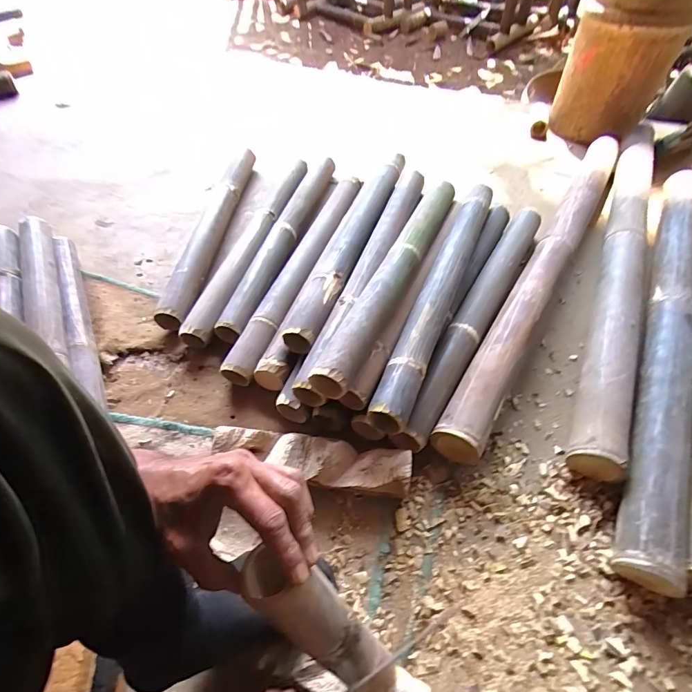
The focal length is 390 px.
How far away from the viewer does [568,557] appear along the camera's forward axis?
0.536 m

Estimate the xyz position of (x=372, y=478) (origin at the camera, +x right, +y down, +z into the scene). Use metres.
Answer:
(0.038, 0.194, 0.562)

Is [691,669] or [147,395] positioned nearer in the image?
[691,669]

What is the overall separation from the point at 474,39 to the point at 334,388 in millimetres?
2633

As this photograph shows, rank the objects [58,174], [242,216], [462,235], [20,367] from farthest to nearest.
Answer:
[58,174] > [242,216] > [462,235] > [20,367]

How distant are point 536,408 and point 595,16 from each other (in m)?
1.085

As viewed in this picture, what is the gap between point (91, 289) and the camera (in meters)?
0.861

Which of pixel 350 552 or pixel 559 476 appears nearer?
pixel 350 552

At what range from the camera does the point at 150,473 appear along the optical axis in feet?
1.019

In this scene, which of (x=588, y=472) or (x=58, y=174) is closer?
(x=588, y=472)

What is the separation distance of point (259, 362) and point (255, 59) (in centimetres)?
205.6

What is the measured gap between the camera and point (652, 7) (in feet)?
3.351

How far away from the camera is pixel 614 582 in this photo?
514mm

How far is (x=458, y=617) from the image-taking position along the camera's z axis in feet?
1.629

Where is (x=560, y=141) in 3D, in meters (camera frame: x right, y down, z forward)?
(0.681, -0.648, 1.309)

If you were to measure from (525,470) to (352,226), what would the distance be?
0.560 metres

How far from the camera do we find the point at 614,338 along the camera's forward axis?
2.264 feet

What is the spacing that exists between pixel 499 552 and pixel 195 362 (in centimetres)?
60.4

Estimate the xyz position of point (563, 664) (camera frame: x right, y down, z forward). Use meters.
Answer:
(0.263, 0.387, 0.467)

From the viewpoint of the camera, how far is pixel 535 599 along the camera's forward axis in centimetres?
50.8

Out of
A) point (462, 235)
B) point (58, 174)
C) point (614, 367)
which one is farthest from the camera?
point (58, 174)

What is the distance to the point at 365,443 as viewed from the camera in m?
0.652

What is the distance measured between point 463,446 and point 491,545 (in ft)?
0.461
